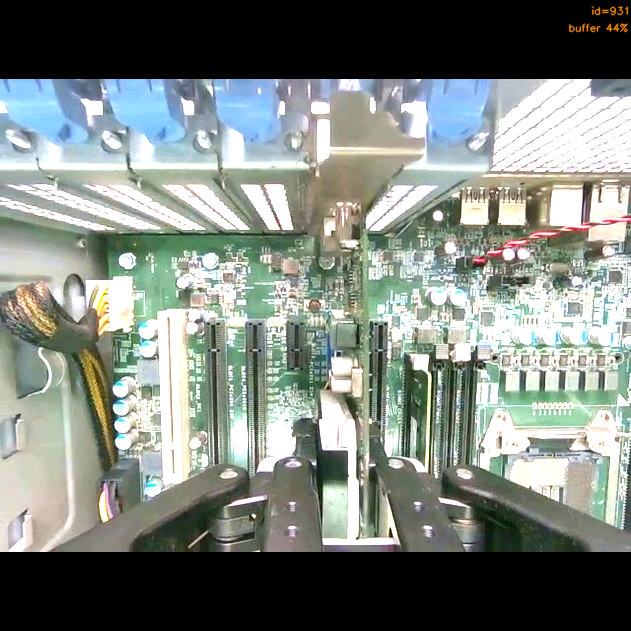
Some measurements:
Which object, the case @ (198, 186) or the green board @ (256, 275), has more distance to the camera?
green board

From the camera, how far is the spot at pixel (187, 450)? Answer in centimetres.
19.7

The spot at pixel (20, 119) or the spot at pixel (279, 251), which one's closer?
spot at pixel (20, 119)

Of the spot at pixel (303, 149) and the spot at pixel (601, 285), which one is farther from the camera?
spot at pixel (601, 285)

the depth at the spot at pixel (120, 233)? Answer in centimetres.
19.0

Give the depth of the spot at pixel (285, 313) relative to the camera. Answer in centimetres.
19.8

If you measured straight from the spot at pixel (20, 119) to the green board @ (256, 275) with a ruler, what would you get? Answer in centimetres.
12.4

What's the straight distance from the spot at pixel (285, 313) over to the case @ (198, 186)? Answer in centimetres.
10.1

